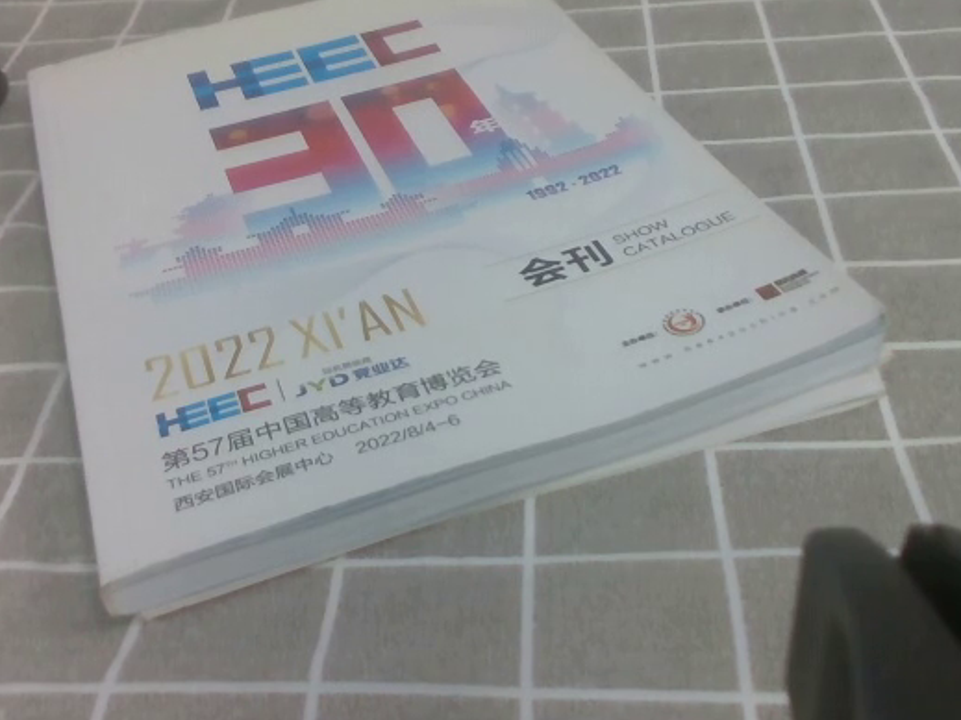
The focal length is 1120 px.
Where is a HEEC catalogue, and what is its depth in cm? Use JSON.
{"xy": [413, 232], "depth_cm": 35.9}
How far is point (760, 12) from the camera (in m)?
0.489
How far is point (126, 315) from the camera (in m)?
0.343
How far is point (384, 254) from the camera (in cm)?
35.1
